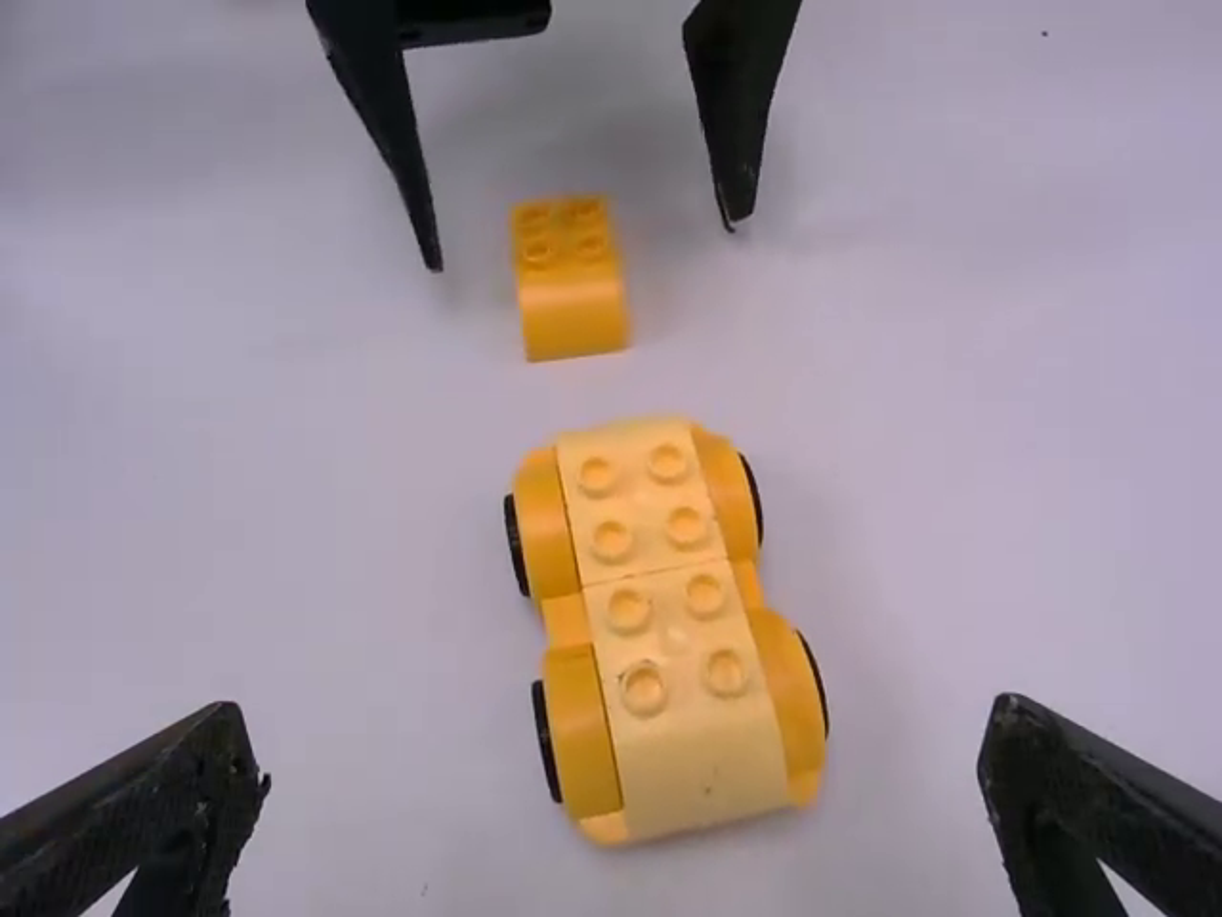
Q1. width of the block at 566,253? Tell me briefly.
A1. Best guess: 1.2 inches.

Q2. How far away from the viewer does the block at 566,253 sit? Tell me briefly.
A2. Around 9.0 inches.

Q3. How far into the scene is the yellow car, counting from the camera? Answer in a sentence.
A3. It's roughly 5.6 inches from the lens.

